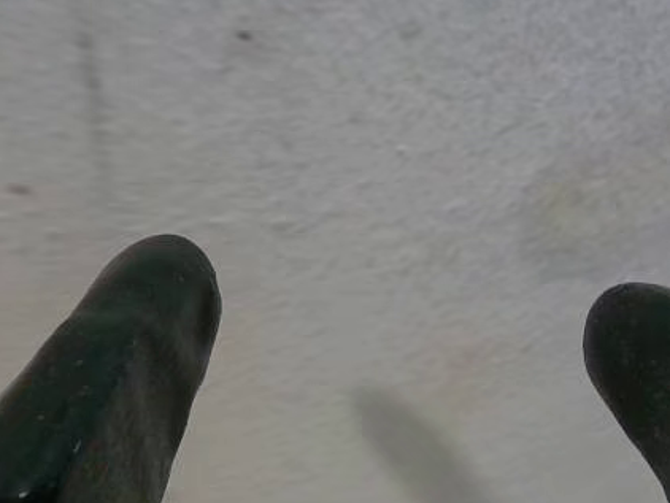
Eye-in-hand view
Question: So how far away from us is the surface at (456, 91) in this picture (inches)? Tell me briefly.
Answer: Roughly 5.0 inches.

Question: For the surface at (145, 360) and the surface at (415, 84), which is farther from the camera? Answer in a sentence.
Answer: The more distant is the surface at (415, 84).

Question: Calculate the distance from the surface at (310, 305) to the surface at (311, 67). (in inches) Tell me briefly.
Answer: Close to 2.2 inches.

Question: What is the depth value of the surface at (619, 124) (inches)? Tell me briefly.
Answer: 5.3 inches from the camera.

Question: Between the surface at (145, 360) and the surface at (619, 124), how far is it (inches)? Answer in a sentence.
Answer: The distance is about 4.3 inches.

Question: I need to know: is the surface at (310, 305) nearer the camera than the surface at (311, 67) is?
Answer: no

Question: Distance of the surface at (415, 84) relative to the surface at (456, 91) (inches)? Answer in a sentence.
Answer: My estimate is 0.3 inches.

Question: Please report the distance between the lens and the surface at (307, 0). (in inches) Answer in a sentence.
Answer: The depth is 4.4 inches.

